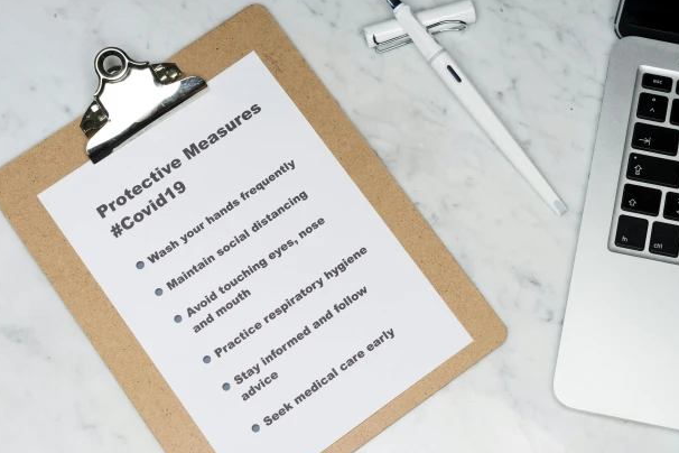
Query: how far the white paper sheet at (254, 275) from the white pen at (472, 100)
Use cm. A rough figure will do. Digits only.
Result: 16
Query: how far the clipboard clip at (131, 99) from the pen cap at (424, 19)
Use cm. A rough figure will do. Digits only.
Result: 17
Query: how far pixel (409, 308) from the wooden clipboard at (121, 338)
Use cm. A rough figure will do. Digits only.
Result: 16
Query: how far pixel (14, 395) from pixel (200, 360)
Use cm. A rough figure will do. Digits only.
Result: 11
Query: In this picture, how far from the camera is the clipboard clip at (131, 99)? Use cm. A rough figure will do. Digits only.
Result: 66
Query: Estimate depth: the white paper sheet. Use cm. A rough figure will do. Digits only.
Result: 66
Query: Camera-to-wooden clipboard at (121, 338) range? Use cm. A rough figure will do. Digits only.
Result: 65
Query: I'd like the distance from the camera to pixel (14, 395). Use cm. A rough figure will do. Digits only.
Result: 65
